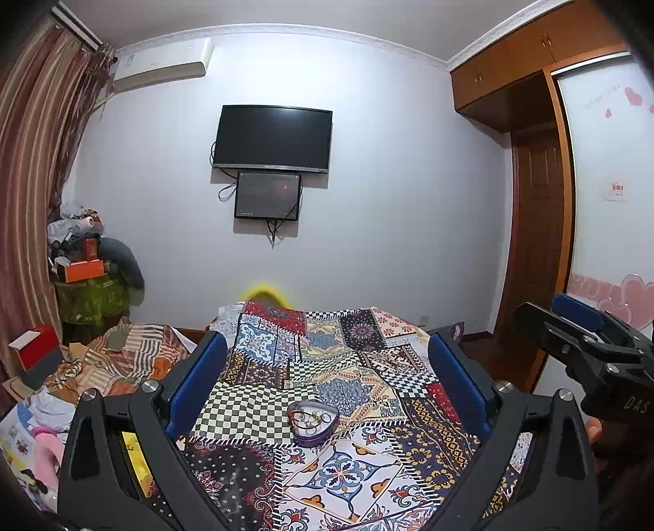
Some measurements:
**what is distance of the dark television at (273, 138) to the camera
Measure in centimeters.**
139.8

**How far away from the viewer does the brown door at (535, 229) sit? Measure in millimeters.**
1542

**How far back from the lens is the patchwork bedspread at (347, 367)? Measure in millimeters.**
624

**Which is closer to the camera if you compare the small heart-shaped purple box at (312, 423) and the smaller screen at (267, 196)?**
small heart-shaped purple box

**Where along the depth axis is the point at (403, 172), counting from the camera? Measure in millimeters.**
1659

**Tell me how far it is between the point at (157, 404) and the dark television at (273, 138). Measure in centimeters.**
159.0

